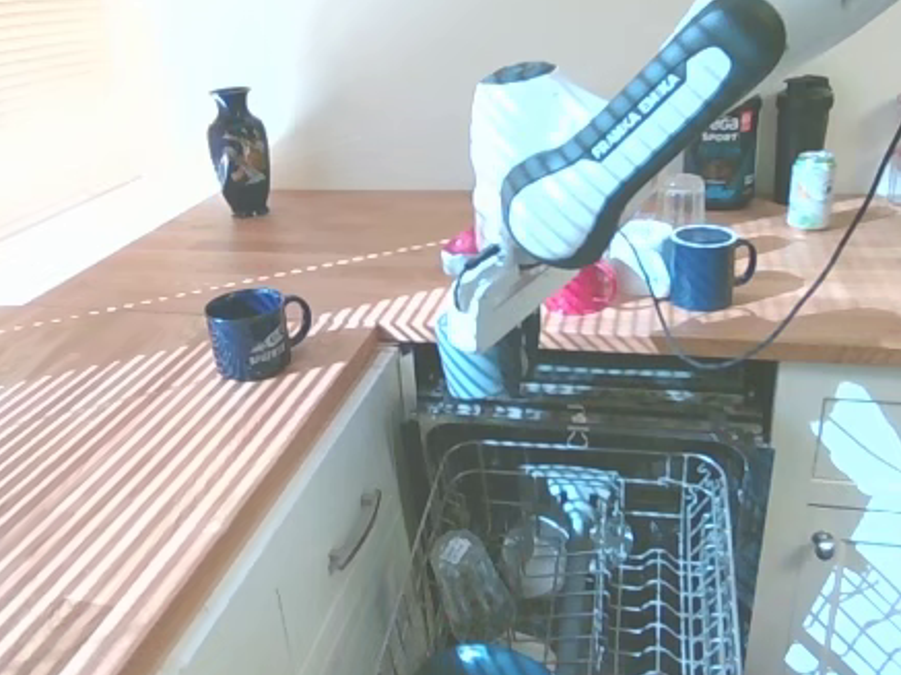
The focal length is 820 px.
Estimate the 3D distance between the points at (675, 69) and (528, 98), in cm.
17.0
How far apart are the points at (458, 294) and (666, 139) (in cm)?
25.3
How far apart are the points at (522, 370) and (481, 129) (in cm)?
28.2
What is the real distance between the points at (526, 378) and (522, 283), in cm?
13.5
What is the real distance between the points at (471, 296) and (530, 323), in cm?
12.8
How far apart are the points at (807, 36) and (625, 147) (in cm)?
13.4
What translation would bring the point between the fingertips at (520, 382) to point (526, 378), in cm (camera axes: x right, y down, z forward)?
0.6, -0.5, -0.7
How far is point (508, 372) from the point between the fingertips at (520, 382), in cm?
2.5
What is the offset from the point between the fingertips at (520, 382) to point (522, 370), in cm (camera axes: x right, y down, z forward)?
-0.1, -1.6, -2.7
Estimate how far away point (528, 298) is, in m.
0.835
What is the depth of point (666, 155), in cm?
58.3
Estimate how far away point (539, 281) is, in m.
0.842
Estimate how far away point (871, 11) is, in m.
0.539
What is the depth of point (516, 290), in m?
0.816
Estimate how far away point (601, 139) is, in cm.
59.7
